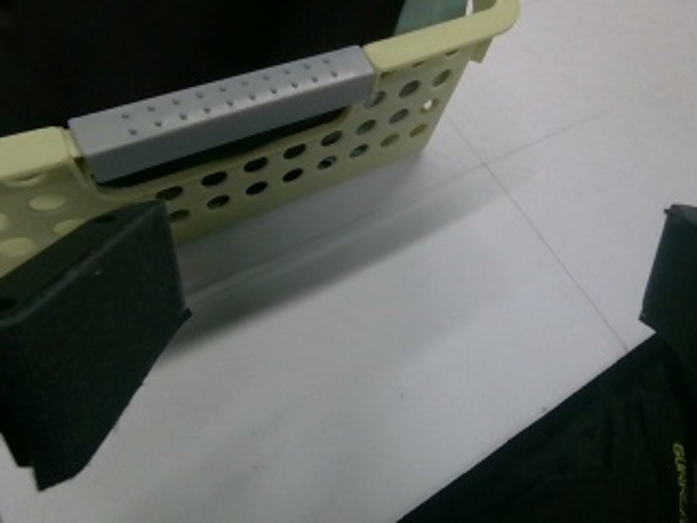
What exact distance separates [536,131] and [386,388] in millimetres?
158

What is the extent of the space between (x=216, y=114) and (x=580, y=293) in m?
0.167

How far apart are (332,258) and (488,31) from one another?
10.1 centimetres

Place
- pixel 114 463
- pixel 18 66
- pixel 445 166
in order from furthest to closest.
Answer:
pixel 445 166, pixel 114 463, pixel 18 66

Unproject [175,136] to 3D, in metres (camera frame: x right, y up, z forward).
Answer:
(-0.042, 0.030, 0.117)

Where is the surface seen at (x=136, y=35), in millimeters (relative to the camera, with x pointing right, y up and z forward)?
(-50, 53, 114)

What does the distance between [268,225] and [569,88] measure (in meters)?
0.190

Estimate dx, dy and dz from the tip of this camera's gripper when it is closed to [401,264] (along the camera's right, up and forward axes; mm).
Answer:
(10, -6, 91)

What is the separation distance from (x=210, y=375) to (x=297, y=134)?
8.9cm

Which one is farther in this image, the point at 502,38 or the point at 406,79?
the point at 502,38

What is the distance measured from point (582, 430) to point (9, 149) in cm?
27.2

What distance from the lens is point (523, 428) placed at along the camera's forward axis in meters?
0.174

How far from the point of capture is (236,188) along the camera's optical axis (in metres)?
0.172

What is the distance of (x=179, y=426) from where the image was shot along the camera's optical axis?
0.161m

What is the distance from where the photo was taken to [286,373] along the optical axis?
0.173 metres

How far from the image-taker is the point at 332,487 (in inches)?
6.21

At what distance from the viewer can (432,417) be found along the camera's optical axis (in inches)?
6.76

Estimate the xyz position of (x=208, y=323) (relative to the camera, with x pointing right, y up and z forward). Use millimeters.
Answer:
(-51, -23, 178)

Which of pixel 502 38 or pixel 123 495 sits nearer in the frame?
pixel 123 495

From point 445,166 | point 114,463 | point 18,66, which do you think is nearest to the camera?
point 18,66

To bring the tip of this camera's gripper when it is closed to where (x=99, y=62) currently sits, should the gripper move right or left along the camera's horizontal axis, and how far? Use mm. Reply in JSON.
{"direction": "left", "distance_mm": 71}

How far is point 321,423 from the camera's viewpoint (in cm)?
16.7

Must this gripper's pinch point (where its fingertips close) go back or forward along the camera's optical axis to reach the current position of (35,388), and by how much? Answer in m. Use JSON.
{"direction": "back", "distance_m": 0.049}

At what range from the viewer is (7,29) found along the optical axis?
0.109 m

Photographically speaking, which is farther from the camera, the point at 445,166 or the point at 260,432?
the point at 445,166

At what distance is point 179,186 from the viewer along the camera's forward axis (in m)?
0.159

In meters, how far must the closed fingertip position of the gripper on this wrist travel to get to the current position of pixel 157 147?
0.064
